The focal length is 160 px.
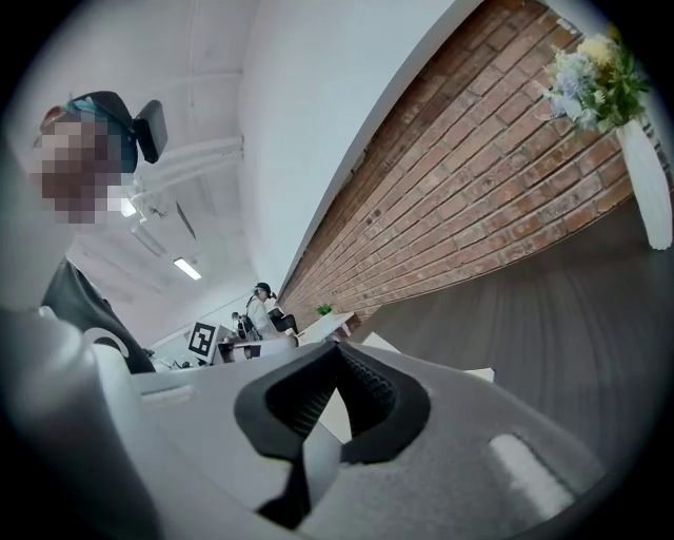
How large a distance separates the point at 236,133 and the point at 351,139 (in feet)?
6.050

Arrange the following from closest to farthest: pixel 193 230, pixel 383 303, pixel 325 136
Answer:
pixel 325 136 → pixel 383 303 → pixel 193 230

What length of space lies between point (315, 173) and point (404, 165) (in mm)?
416

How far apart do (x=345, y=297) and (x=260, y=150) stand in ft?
4.614

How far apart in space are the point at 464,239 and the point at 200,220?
133.46 inches

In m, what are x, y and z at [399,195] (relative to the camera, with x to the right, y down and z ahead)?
(0.252, -0.289, 0.586)

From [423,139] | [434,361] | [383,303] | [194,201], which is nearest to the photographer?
[434,361]

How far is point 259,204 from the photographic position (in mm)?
1576

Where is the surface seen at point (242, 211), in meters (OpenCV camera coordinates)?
(-1.628, -0.968, 2.439)

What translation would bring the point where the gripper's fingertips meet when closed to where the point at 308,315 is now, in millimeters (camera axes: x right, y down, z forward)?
(-446, 702, 2303)

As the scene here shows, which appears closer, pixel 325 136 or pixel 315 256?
pixel 325 136

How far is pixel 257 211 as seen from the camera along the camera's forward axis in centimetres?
173.7

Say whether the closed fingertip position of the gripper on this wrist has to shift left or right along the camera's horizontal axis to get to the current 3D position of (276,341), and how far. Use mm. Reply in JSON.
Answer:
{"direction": "left", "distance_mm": 93}

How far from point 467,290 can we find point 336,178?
2.252 ft

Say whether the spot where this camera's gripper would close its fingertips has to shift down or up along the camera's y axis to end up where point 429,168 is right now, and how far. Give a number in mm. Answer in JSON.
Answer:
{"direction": "up", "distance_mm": 396}

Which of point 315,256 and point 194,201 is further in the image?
point 194,201

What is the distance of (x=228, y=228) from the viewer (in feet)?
9.182

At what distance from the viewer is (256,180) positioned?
4.513ft

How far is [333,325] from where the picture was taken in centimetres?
122.5

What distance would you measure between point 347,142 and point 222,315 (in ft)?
16.221

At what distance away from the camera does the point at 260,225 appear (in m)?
1.857

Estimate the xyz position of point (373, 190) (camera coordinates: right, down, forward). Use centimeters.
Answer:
(16.3, -34.7, 66.6)

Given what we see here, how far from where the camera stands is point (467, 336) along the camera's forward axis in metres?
0.288

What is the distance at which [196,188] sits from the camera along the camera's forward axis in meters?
1.685

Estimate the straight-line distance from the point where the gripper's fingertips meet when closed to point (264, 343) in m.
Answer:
0.181

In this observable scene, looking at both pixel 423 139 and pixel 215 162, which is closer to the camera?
pixel 423 139

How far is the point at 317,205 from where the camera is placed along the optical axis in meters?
0.809
